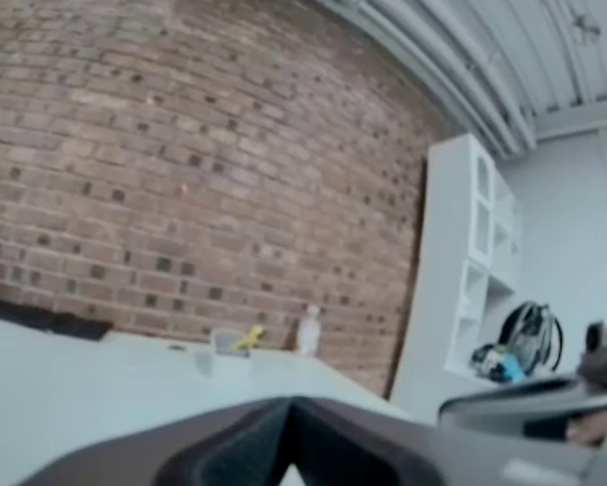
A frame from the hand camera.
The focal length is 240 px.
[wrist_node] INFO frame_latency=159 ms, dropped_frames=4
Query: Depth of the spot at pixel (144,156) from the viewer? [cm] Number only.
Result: 64.2
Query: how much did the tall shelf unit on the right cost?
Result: I can't tell what the shelf unit cost from a photo.
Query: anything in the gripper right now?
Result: No, I can't see it holding anything.
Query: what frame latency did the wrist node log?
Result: The logged frame latency is 159 ms.
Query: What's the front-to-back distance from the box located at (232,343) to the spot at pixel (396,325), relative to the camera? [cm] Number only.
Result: 58.2
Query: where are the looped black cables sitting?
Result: The looped cables are on the white shelf unit at the right.
